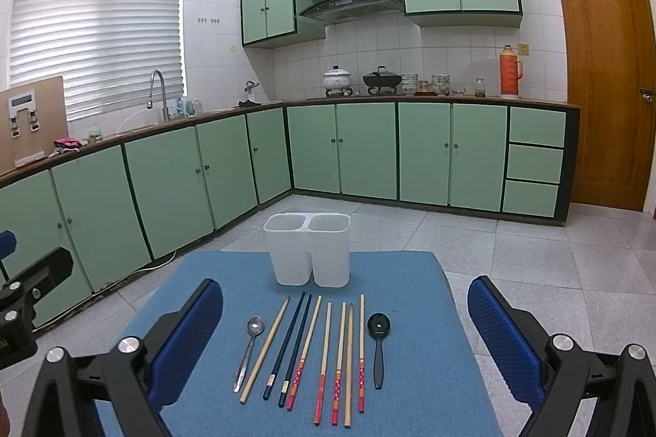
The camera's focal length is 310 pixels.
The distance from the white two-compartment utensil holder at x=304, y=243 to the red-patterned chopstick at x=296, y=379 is 0.238 m.
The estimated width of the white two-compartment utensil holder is 0.145 m.
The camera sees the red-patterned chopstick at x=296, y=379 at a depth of 0.345 m.
